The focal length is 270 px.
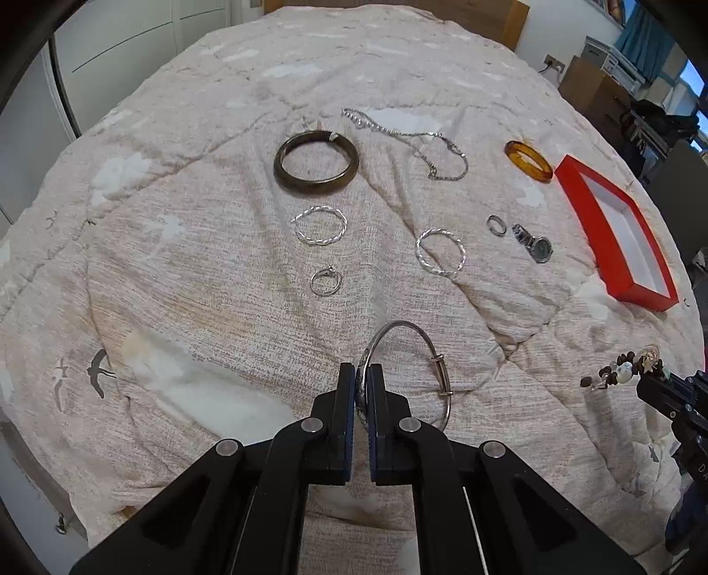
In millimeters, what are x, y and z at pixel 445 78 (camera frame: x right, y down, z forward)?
(175, -460, 403)

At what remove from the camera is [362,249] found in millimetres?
192

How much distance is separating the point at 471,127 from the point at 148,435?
1.492 feet

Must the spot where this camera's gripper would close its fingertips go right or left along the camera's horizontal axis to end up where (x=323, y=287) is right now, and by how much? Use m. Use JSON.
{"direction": "left", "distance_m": 0.024}

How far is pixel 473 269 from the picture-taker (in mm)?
193

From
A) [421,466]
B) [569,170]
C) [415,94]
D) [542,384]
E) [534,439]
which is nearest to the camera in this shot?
[421,466]

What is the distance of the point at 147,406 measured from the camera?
12.7cm

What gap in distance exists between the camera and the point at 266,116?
241mm

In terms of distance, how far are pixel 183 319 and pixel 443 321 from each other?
0.173 meters

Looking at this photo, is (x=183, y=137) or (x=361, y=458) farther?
(x=183, y=137)

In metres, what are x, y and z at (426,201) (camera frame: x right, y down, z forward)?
(0.055, -0.083, 0.212)

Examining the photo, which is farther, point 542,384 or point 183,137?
point 183,137

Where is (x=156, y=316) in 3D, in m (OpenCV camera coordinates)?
(-0.141, 0.011, 0.151)

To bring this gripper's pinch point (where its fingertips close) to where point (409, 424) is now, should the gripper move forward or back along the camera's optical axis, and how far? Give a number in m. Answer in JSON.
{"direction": "back", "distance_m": 0.052}

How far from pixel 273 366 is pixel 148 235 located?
16.0 cm

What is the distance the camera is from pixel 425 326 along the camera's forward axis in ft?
0.562

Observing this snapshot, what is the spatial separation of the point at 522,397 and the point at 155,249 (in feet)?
0.959

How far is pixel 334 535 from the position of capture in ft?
0.369

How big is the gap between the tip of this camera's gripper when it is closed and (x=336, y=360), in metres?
0.029

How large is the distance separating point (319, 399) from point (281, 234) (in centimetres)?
13.5

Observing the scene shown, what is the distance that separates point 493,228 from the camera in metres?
0.212

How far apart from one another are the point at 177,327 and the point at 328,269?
0.111 metres

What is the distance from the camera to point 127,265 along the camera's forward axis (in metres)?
0.159

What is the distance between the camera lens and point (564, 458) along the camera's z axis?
130 mm

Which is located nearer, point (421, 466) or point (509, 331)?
point (421, 466)

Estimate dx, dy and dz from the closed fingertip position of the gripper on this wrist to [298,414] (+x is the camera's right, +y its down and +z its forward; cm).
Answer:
(-3.4, 2.8, 0.9)

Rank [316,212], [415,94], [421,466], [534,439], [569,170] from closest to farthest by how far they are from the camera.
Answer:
[421,466], [534,439], [316,212], [569,170], [415,94]
